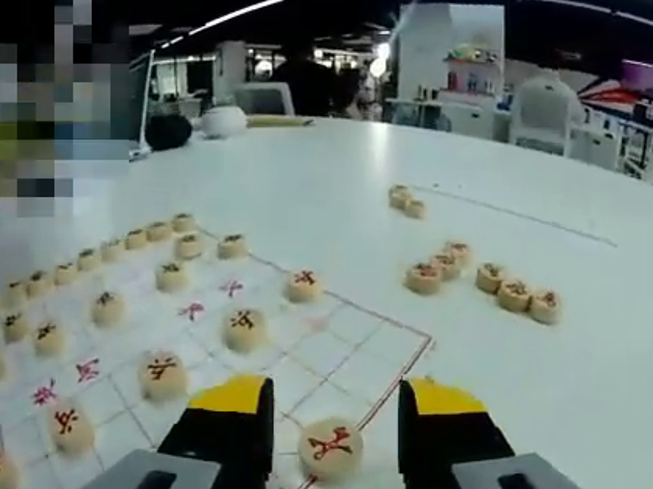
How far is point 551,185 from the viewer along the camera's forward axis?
48.1 cm

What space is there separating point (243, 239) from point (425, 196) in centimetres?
25.1

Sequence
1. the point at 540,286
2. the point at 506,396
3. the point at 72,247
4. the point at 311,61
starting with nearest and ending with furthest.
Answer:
the point at 506,396 → the point at 540,286 → the point at 72,247 → the point at 311,61

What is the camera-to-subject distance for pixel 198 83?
4.761 metres

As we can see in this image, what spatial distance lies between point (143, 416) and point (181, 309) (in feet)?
0.304

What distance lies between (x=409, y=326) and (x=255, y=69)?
562.2 cm

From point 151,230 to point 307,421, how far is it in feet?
0.846

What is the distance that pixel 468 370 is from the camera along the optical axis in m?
0.166

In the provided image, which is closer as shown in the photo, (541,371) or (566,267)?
(541,371)

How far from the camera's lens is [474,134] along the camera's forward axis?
2.769m

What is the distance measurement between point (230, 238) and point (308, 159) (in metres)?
0.358

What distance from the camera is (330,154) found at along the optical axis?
638 mm

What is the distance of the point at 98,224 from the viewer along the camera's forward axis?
35.0 centimetres

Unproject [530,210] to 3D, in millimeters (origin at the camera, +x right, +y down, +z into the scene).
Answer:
(273, -43, 376)

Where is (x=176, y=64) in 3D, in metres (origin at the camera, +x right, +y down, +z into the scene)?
(-2.583, -3.025, 4.539)

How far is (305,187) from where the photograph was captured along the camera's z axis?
454 millimetres

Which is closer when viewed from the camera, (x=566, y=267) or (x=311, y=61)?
(x=566, y=267)

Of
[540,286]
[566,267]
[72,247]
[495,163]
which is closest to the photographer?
[540,286]

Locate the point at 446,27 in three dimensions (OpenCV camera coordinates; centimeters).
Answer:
(169.8, -306.6, 366.2)

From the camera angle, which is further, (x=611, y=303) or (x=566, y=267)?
(x=566, y=267)

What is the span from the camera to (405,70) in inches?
169.03

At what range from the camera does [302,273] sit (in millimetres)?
239

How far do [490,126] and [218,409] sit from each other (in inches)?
126.28
